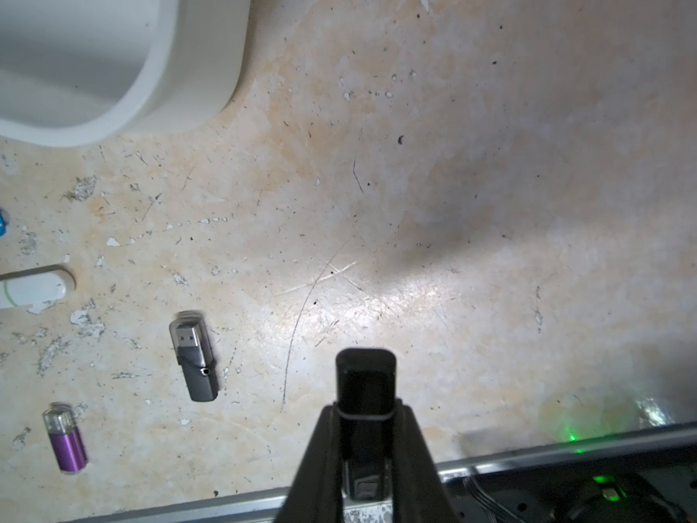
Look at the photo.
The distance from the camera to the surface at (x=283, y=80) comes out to 15 centimeters.
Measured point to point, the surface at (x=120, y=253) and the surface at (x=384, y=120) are 17 centimeters apart.
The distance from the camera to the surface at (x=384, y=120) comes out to 15 centimeters.
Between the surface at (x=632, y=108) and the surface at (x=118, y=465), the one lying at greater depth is the surface at (x=118, y=465).
